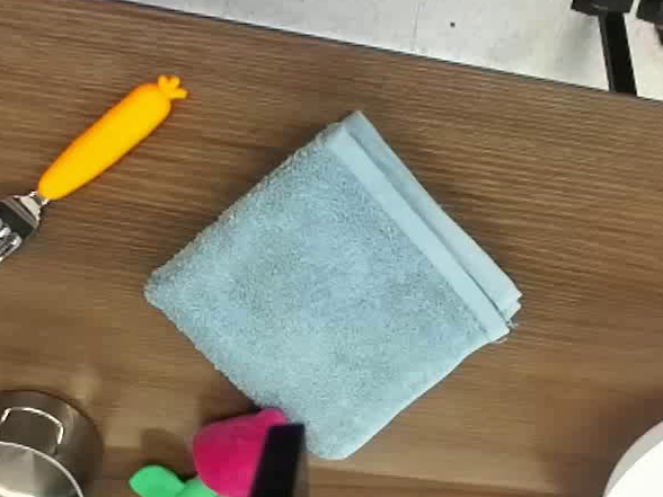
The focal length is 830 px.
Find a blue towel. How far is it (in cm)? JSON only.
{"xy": [333, 293], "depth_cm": 49.5}
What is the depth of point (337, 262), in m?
0.49
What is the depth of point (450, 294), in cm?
50.2
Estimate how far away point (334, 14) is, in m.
1.23
